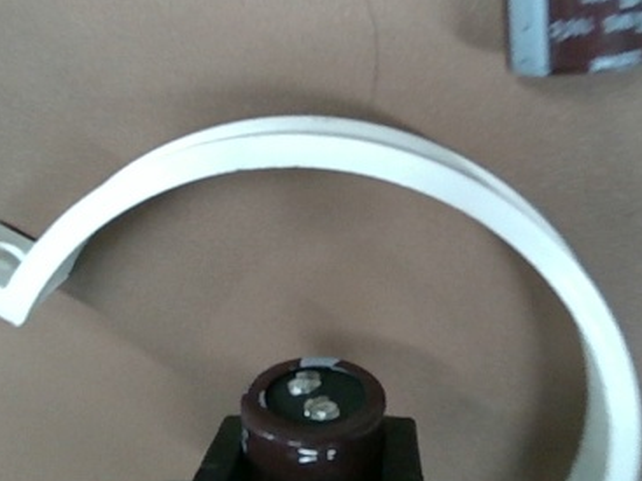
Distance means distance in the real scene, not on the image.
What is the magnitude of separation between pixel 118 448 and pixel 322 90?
12.3 cm

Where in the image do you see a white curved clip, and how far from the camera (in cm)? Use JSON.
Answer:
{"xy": [317, 142], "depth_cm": 14.3}

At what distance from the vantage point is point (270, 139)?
14.4 centimetres

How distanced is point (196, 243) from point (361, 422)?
67mm

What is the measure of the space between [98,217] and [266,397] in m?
0.055

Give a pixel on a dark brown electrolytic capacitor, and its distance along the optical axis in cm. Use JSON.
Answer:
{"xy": [314, 448], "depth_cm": 13.3}

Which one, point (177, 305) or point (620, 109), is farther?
point (177, 305)

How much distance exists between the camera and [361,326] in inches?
7.13

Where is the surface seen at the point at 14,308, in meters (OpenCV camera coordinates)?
(-0.072, 0.016, 0.163)

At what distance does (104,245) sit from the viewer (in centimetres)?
18.3

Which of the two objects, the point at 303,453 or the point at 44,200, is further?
the point at 44,200

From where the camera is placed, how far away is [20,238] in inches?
7.12

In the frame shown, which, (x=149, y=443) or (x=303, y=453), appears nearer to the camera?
(x=303, y=453)

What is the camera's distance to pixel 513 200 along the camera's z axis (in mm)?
158

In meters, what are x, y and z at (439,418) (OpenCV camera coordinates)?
(0.033, 0.050, 0.188)

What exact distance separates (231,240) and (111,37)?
0.057m

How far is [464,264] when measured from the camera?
171 mm

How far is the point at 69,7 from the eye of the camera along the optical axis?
0.161 meters

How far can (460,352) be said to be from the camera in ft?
0.591
